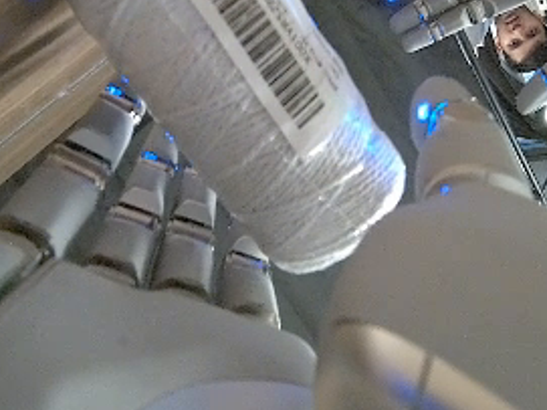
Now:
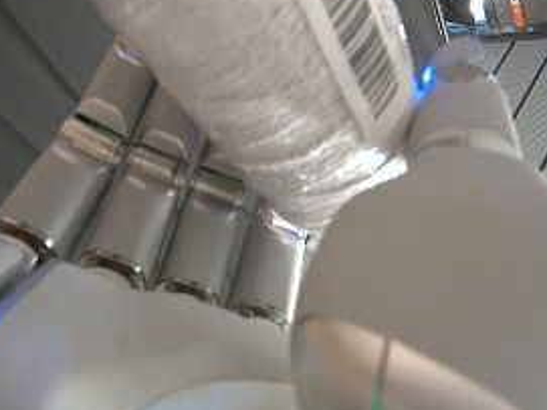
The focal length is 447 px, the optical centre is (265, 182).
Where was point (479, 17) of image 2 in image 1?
out of view
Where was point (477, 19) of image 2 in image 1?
out of view
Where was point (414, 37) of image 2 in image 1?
hidden
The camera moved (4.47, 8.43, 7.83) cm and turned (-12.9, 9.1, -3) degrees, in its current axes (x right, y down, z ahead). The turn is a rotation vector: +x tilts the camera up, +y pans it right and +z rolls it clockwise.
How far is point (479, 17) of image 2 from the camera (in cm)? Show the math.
In image 1: out of view, so can't triangulate
Estimated depth ≈ 219.4 cm
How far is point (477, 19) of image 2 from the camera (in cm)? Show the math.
In image 1: out of view, so can't triangulate
Estimated depth ≈ 220.9 cm
